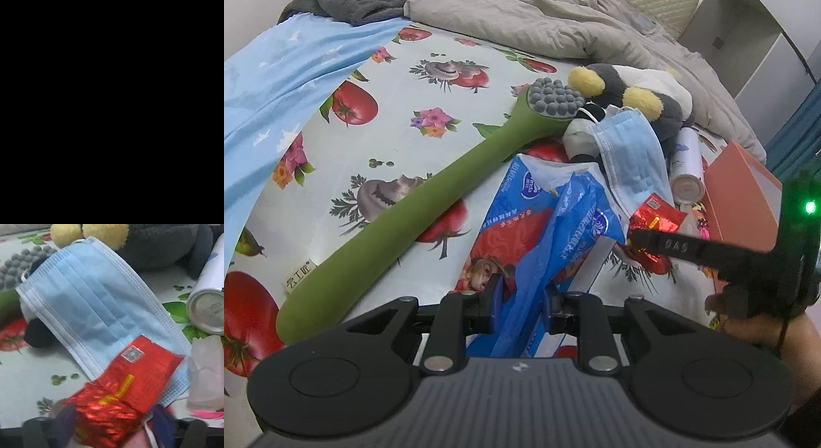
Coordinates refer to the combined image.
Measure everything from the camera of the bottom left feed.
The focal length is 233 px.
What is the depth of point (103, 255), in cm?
20.3
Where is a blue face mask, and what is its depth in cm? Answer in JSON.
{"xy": [92, 298], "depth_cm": 20.3}
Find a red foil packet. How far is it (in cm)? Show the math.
Position in the image: (126, 392)
Edges: (80, 440), (160, 346)
Size in pixels = √((160 − 80)² + (440 − 346)²) = 123 px
True size ≈ 10.0 cm
Distance = focal length × true size ÷ size in pixels = 233 × 10.0 ÷ 123 = 18.9 cm
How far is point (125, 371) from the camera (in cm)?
18.4
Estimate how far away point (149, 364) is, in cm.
18.4
